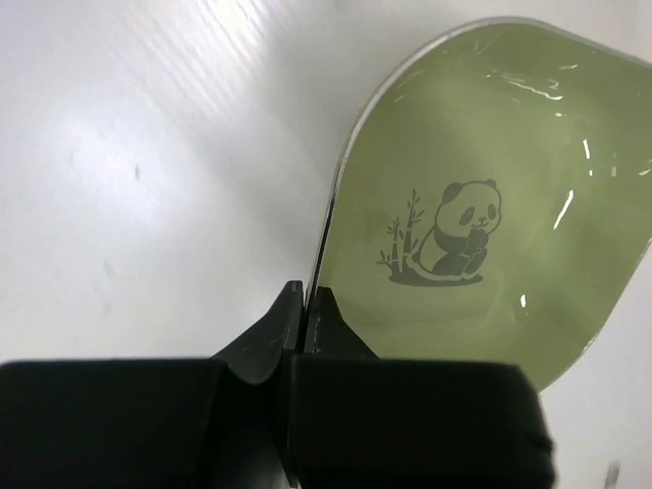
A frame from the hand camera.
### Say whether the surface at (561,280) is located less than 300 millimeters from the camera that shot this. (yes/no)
Yes

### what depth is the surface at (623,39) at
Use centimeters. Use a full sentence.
From the viewpoint of this photo, the surface at (623,39) is 17.0 centimeters away.

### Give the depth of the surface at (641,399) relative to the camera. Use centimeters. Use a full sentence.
Seen from the camera, the surface at (641,399) lies at a depth of 27.3 centimeters.

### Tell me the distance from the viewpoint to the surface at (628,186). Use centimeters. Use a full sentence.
The distance between the lens and the surface at (628,186) is 16.3 centimeters.

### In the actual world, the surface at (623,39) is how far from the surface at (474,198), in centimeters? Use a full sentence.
The segment joining the surface at (623,39) and the surface at (474,198) has a length of 9.3 centimeters.

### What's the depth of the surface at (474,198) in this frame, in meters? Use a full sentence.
The camera sees the surface at (474,198) at a depth of 0.172 meters.

